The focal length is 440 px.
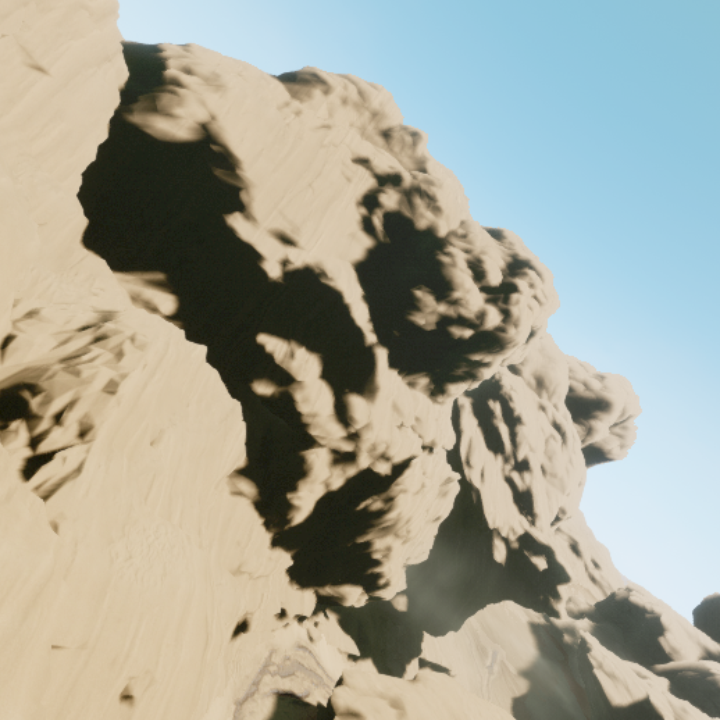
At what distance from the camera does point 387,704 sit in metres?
28.0

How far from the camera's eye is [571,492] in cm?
6019

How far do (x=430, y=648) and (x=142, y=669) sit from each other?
50227mm

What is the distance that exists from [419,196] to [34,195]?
28.7m

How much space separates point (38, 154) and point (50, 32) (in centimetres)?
579

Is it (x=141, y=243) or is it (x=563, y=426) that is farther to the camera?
(x=563, y=426)

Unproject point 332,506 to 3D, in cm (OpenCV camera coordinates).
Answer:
(-182, 1068, 3323)

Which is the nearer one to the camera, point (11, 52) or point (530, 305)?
point (11, 52)

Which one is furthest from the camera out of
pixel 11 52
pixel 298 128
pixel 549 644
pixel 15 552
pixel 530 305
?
pixel 549 644

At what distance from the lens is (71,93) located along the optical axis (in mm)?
23926

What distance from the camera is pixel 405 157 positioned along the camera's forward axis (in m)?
43.3

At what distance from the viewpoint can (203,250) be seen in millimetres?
32262

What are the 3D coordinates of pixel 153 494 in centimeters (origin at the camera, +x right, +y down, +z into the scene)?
(-843, 550, 1930)

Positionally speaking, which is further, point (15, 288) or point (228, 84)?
point (228, 84)

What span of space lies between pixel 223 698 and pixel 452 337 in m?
28.1

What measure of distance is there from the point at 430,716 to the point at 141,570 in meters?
21.8

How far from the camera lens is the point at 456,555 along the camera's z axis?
49.9m

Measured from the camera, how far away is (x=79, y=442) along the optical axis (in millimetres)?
17427

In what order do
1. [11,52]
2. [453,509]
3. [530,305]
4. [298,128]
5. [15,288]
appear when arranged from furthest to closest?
[453,509]
[530,305]
[298,128]
[11,52]
[15,288]

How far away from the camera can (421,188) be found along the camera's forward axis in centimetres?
4041

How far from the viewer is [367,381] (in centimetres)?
3490

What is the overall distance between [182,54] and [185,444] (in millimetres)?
27734

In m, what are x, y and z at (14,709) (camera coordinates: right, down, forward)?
(-6.60, 6.72, 9.34)
